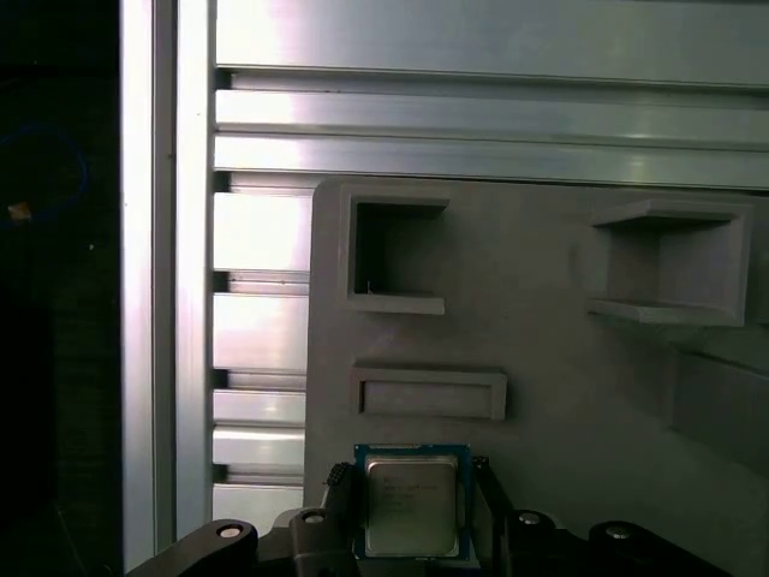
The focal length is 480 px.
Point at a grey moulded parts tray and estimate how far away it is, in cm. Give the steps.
Pixel: (493, 273)
Endpoints: (307, 366), (694, 382)
Span in the image = sqrt((694 - 307)**2 + (382 - 366)**2) = 387 px
Physical span ~ 14.6 cm
Depth = focal length * physical span / span in the image = 480 * 14.6 / 387 = 18.1 cm
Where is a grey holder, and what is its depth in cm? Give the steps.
Pixel: (677, 263)
Endpoints: (666, 323), (673, 201)
Span in the image = sqrt((673 - 666)**2 + (323 - 201)**2) = 122 px
Physical span ~ 3.9 cm
Depth = focal length * physical span / span in the image = 480 * 3.9 / 122 = 15.3 cm
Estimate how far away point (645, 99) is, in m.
0.187
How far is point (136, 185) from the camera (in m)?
0.186
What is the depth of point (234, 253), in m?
0.190
